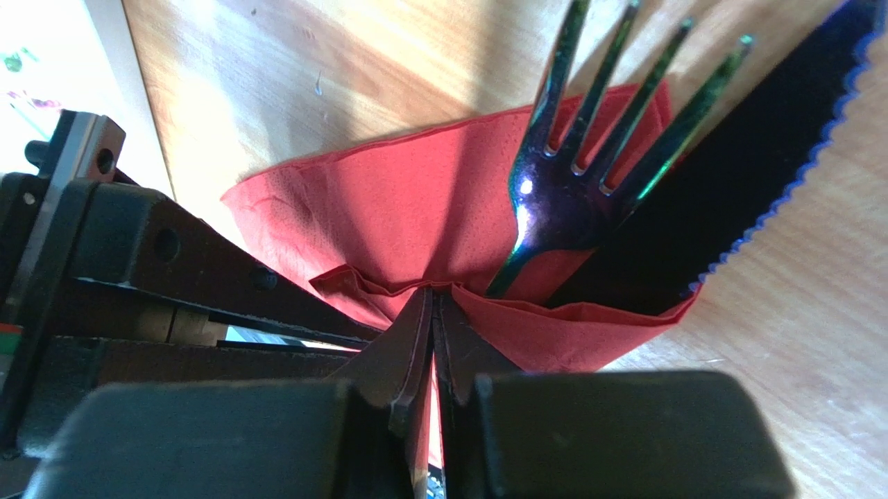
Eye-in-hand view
How far apart sideways are the gripper tips and the blue serrated knife located at [735, 179], and in what direction? Answer: The lateral offset of the blue serrated knife located at [735, 179] from the gripper fingertips is 4.6 centimetres to the right.
The gripper tips — how far from the dark purple fork located at [571, 212]? Answer: From the fingertips, the distance to the dark purple fork located at [571, 212] comes to 6.9 centimetres.
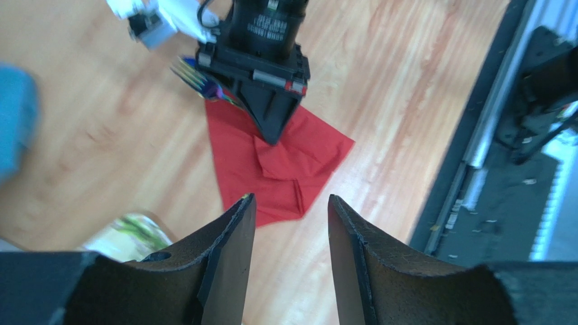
How far apart sideways are the gripper tips and the red napkin located at [283, 172], and in what direction? Answer: The lateral offset of the red napkin located at [283, 172] from the gripper fingertips is 1.1 centimetres to the left.
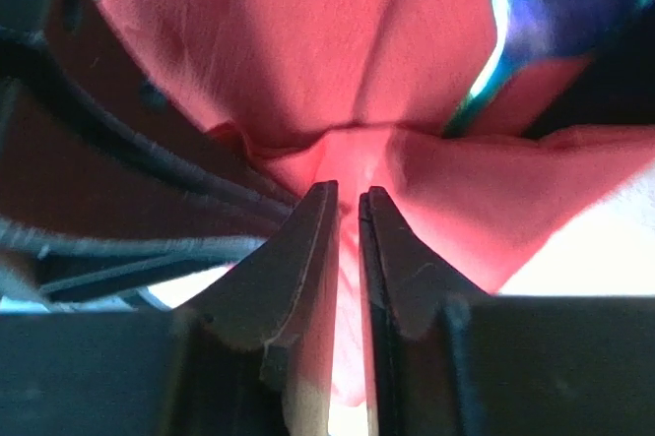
How far apart sideways are the gripper tips and the blue serrated knife located at [647, 76], and in what direction? Answer: The lateral offset of the blue serrated knife located at [647, 76] from the gripper fingertips is 5.4 centimetres to the right.
